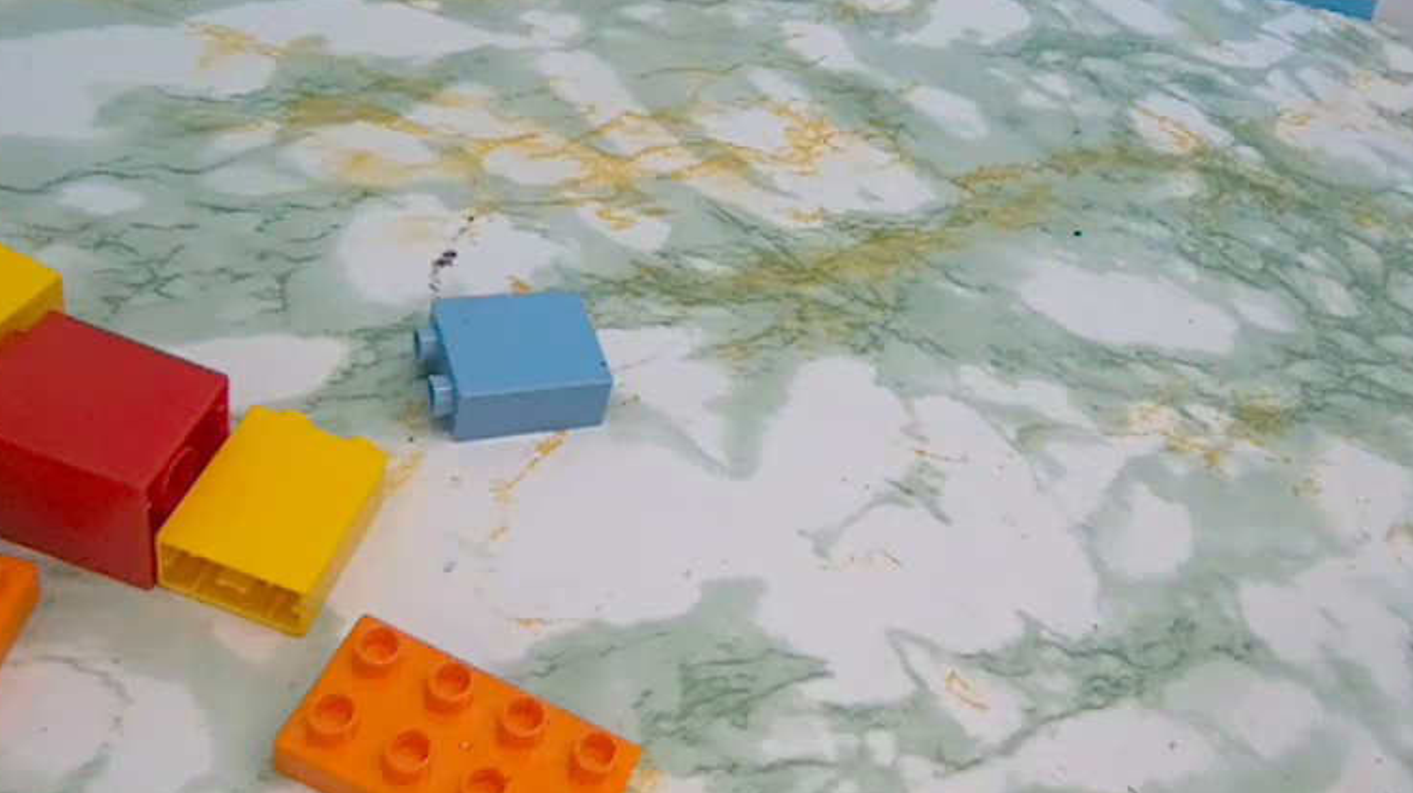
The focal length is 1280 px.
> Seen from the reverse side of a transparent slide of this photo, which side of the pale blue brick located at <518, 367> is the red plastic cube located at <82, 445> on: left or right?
Right.
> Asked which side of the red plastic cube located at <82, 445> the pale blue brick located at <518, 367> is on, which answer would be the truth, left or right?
Right.
